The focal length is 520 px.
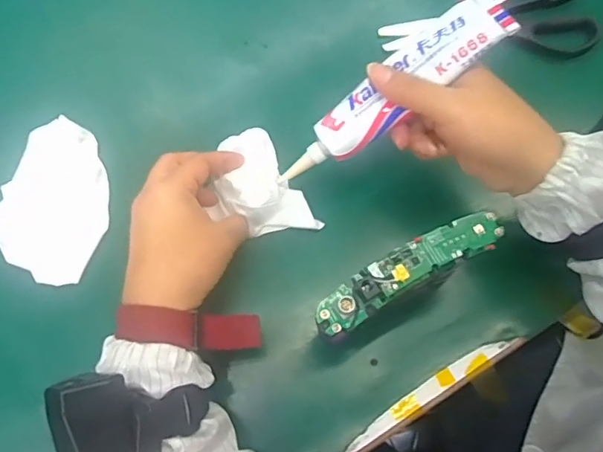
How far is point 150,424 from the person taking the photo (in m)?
0.27

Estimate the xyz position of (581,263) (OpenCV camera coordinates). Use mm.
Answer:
(185, 25, 347)

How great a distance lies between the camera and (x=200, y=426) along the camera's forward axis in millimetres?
302

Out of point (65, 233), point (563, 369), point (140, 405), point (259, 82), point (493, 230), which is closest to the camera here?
point (140, 405)

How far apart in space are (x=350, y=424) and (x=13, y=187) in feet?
0.97

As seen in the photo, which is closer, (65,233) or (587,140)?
(587,140)

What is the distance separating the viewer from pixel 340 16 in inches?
18.32

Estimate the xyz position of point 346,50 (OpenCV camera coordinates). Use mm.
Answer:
(38, -152, 453)

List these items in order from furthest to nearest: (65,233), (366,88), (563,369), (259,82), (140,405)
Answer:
(563,369), (259,82), (65,233), (366,88), (140,405)

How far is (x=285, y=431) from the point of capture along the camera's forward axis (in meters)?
0.37

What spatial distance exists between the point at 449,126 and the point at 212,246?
16.3cm

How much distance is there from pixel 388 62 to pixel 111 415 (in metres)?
0.26

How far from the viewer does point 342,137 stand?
1.133 ft

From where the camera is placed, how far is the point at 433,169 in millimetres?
448

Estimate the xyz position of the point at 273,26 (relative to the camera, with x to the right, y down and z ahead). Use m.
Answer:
(-0.024, -0.174, 0.457)

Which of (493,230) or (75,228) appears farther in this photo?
(75,228)

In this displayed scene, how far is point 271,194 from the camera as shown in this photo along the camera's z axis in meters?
0.37

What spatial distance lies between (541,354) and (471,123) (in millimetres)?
364

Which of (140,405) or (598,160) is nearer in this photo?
(140,405)

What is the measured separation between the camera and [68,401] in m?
0.25

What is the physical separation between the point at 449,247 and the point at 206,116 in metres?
0.24

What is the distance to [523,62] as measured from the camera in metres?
0.46

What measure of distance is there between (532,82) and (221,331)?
0.35 metres
